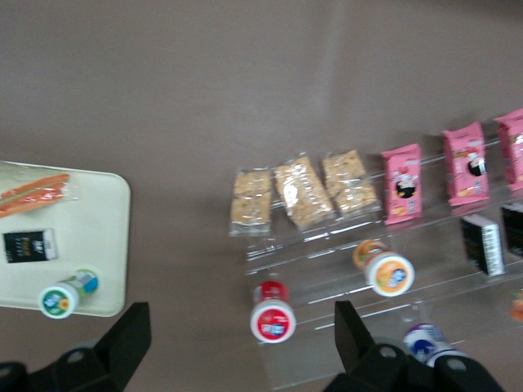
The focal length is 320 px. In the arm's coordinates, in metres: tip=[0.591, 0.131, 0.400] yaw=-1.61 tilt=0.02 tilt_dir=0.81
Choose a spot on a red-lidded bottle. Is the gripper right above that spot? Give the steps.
Red-lidded bottle: pixel (272, 315)
Spot straight below the gripper: (263, 204)
Error right in the picture ≈ 0.012 m
Error up in the picture ≈ -0.129 m
Picture right, in the arm's axes = (cos(yaw), sin(yaw)) = (cos(-1.61), sin(-1.61)) = (-0.039, -0.999)
Picture up, in the arm's axes = (-sin(yaw), cos(yaw)) = (0.999, -0.039)
Move = error right × picture right + error up × picture up = 0.012 × (-0.039, -0.999) + (-0.129) × (0.999, -0.039) = (-0.129, -0.007) m
Goal = tip + move = (0.591, 0.131) + (-0.129, -0.007) = (0.462, 0.124) m
Distance to move = √((-0.129)² + (-0.007)²) = 0.129 m
Lined up (within 0.02 m)? 0.129 ≥ 0.02, so no
